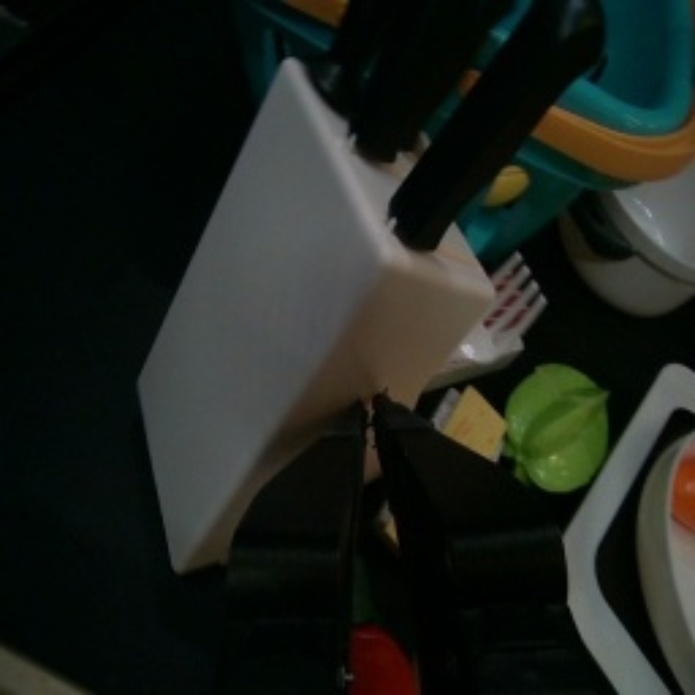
Tell me the distance from the viewpoint to the spot at (85,443). Report lengths in cm.
Answer: 20.7 cm
What's the length of the vector from the spot at (85,443) to the spot at (652,441)? Report lengths in cm.
Answer: 30.0 cm
i need the depth for the spot at (652,441)
Report lengths in cm.
Answer: 23.5 cm
please estimate depth for the spot at (609,289)
Report lengths in cm.
Answer: 28.5 cm
need distance the spot at (677,381) to the spot at (609,289)
Report lengths in cm.
Answer: 5.9 cm
